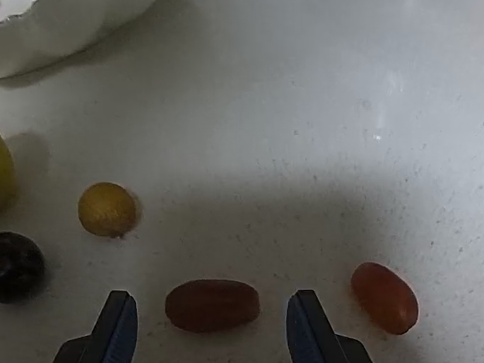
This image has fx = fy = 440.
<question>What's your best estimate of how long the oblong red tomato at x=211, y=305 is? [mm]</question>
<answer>I'd guess 32 mm.</answer>
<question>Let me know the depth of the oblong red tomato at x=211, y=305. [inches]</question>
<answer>Roughly 5.5 in from the viewpoint.</answer>
